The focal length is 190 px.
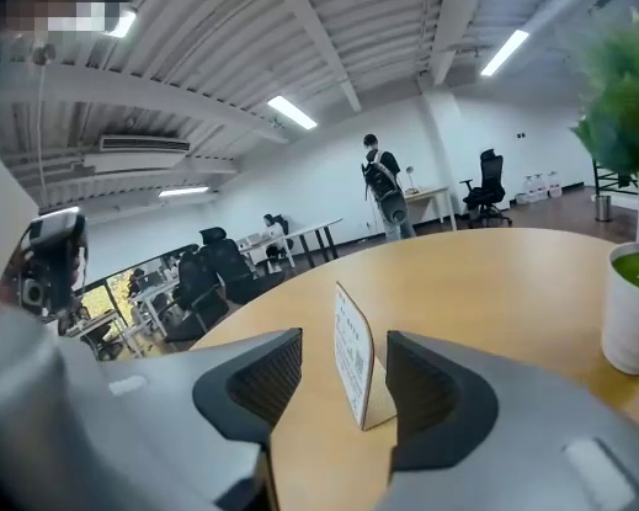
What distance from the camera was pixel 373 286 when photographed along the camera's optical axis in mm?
467

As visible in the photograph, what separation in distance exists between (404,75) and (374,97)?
78.1 centimetres

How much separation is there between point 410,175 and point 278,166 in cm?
316.3

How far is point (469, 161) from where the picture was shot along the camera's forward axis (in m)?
2.649

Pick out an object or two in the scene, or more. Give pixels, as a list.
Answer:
- card stand (353, 355)

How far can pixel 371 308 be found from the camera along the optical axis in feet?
1.245

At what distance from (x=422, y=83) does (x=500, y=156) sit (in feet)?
7.207

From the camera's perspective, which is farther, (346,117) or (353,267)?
(346,117)

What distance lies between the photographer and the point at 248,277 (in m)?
1.909

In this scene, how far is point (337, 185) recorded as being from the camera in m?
4.024

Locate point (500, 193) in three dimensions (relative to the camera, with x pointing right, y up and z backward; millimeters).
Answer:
(2793, 929, -2003)

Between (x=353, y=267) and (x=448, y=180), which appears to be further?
(x=448, y=180)

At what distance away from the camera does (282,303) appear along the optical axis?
0.562 m

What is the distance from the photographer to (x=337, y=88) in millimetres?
2736

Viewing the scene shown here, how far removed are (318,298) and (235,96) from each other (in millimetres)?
3397

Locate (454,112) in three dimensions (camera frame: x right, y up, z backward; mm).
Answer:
(2567, 2771, -2431)

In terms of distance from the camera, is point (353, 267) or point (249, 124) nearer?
point (353, 267)

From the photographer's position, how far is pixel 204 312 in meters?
1.491
